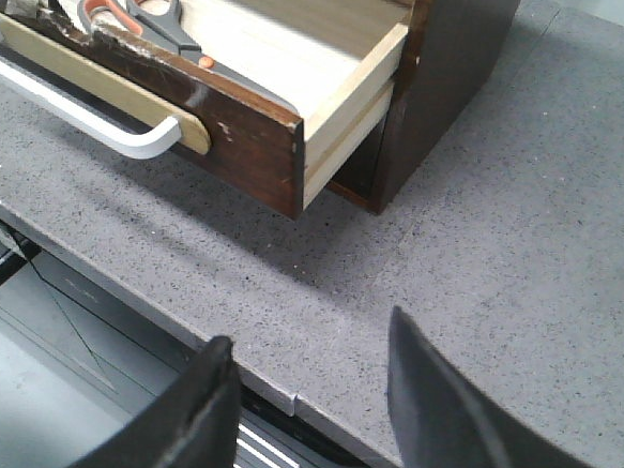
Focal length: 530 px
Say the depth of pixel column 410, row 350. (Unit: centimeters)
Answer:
Roughly 10.0 cm.
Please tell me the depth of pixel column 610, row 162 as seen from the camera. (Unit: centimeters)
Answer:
Roughly 51.9 cm.
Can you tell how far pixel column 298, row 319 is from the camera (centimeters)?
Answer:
The depth is 39.8 cm.
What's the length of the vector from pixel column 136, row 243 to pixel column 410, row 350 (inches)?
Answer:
14.5 in
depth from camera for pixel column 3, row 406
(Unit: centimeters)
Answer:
The camera is 119.1 cm from pixel column 3, row 406.
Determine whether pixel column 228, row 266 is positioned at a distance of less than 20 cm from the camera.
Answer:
no
